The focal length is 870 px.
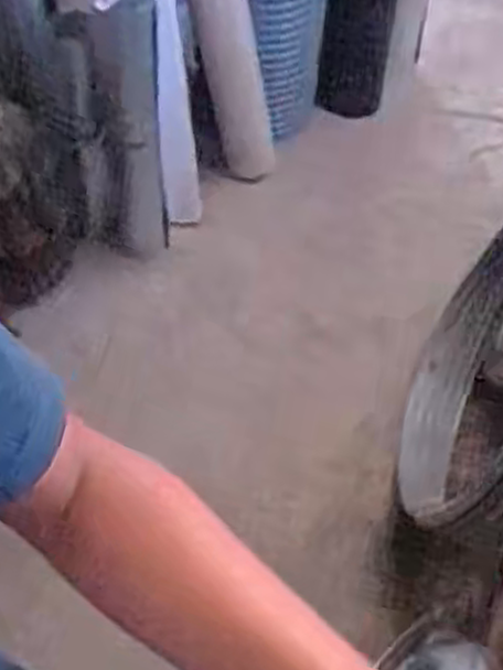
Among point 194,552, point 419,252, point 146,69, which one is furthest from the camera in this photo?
point 419,252

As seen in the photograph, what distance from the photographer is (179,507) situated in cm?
40.8

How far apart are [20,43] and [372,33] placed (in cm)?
87.5

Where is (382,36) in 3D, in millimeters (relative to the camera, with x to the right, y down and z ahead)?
(323, -736, 2203)

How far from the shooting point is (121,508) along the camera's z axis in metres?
0.419

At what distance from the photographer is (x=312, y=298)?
2.079 meters

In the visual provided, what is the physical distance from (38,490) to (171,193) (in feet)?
5.517

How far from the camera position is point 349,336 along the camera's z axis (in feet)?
6.724

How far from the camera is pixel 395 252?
6.553 feet

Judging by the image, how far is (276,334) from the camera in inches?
83.08

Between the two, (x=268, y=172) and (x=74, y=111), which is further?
(x=268, y=172)

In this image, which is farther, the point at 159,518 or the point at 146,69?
the point at 146,69

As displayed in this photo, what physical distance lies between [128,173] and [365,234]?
559mm

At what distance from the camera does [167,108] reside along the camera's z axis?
193.3 centimetres

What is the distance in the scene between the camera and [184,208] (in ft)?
6.874

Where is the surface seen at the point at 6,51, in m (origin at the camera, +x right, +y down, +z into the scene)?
(-0.519, -0.597, 1.859)

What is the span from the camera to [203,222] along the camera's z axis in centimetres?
213.2

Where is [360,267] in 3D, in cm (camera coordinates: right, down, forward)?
(25.1, -15.5, 203.0)

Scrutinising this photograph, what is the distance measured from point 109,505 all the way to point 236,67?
5.600ft

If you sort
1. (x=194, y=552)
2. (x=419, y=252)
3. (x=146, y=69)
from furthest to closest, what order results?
(x=419, y=252)
(x=146, y=69)
(x=194, y=552)

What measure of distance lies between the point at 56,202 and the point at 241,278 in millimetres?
471

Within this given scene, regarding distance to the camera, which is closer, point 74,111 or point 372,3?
point 74,111

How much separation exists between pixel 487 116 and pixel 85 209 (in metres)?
1.195
